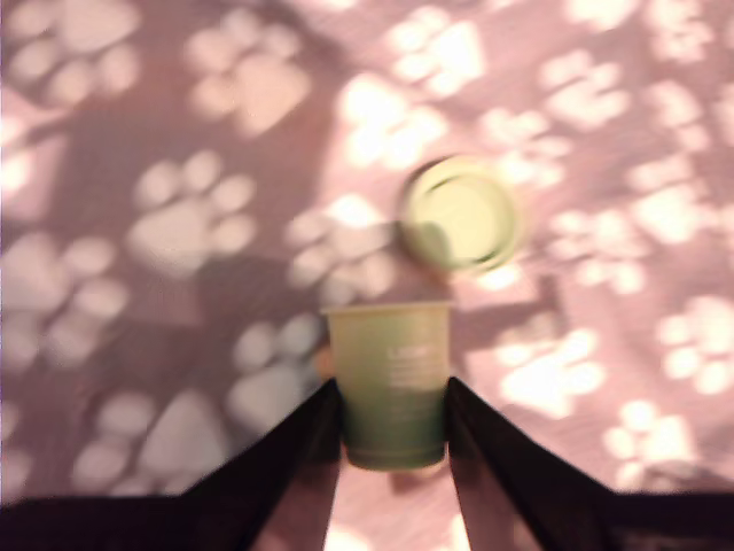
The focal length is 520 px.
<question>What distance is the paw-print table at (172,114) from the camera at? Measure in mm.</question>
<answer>That's 143 mm.</answer>
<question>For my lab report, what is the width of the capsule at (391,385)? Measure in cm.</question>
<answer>2.4 cm wide.</answer>
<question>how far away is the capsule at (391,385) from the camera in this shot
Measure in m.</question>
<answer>It's 0.111 m away.</answer>
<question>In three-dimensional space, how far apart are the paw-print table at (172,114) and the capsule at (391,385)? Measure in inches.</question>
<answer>Close to 3.8 in.</answer>
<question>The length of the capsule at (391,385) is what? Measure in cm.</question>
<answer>About 3.6 cm.</answer>
